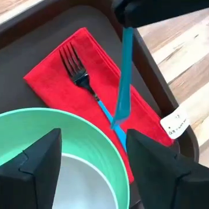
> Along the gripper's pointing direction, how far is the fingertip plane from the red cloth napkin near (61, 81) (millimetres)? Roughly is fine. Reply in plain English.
Projected onto the approach axis, the distance from the fingertips to the red cloth napkin near (61, 81) comes to 168mm.
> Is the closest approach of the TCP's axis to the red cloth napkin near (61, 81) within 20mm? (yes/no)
No.
